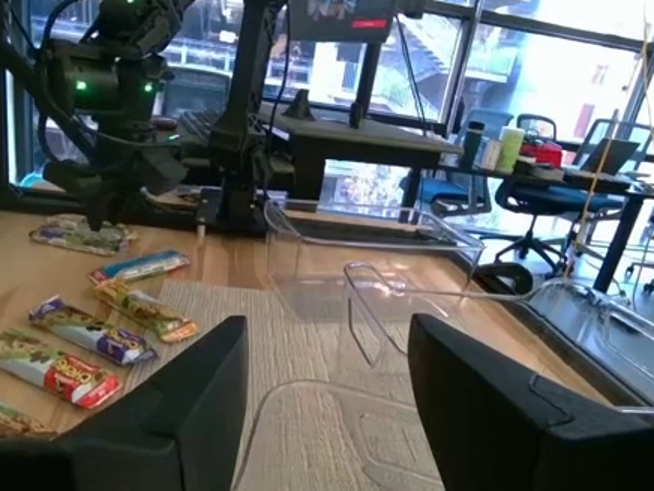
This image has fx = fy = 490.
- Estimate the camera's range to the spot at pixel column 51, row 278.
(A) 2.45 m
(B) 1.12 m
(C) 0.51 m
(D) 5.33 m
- C
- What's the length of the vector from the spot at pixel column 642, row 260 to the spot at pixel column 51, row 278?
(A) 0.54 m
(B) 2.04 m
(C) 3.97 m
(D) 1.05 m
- C
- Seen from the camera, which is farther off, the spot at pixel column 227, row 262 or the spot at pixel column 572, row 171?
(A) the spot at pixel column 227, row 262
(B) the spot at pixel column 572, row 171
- B
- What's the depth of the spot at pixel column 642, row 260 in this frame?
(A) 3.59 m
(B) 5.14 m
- A
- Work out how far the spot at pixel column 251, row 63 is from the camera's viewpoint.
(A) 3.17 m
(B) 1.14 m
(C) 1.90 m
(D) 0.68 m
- D
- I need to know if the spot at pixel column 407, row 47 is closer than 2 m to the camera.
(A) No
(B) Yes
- A
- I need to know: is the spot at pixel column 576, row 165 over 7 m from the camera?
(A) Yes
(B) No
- B
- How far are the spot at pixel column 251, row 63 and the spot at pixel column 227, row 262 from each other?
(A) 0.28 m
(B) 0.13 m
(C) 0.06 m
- A
